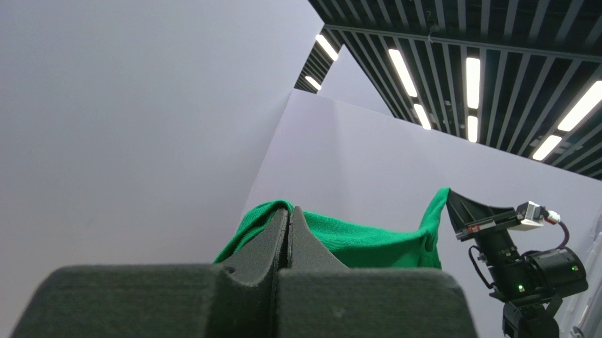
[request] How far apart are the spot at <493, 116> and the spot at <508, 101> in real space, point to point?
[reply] 9.8 in
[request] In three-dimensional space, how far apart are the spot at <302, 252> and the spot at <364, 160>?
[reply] Roughly 38.5 in in a straight line.
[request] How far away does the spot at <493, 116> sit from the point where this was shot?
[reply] About 130.9 in from the camera.
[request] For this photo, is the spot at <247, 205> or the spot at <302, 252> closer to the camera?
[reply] Should be the spot at <302, 252>.
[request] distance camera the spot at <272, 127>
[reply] Estimated at 46.3 in.
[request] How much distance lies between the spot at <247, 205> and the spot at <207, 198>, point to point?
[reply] I'd say 8.6 in.
